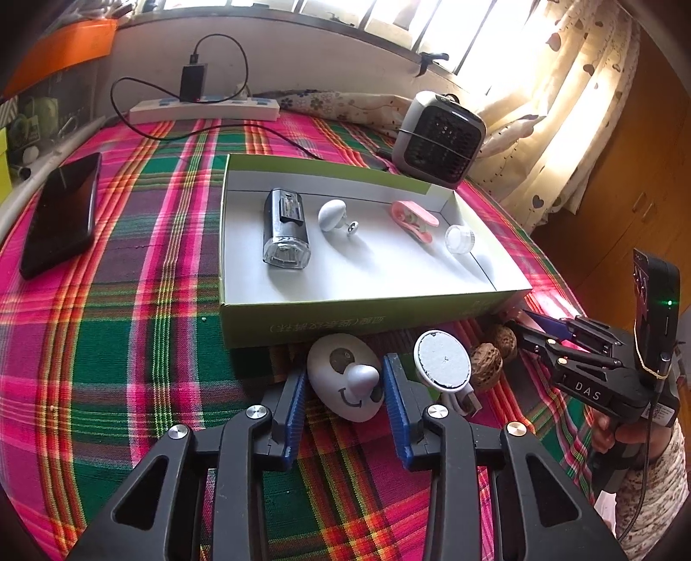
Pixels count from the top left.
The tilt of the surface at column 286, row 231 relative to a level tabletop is 4 deg.
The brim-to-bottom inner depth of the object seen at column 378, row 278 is 4cm.
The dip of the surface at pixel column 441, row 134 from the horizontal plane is 82 deg.
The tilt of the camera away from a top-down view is 46 deg.
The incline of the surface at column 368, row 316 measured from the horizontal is 89 deg.
